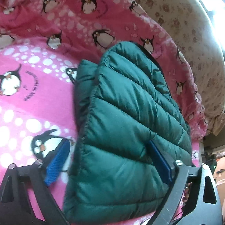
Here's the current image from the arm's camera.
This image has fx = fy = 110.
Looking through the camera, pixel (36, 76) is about 12.0 cm away.
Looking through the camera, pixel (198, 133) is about 48.2 cm away.
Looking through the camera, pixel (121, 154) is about 10.0 cm away.
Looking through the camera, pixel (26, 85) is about 10.4 cm away.
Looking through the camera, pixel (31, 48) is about 12.7 cm away.
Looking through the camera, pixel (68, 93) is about 14.8 cm away.
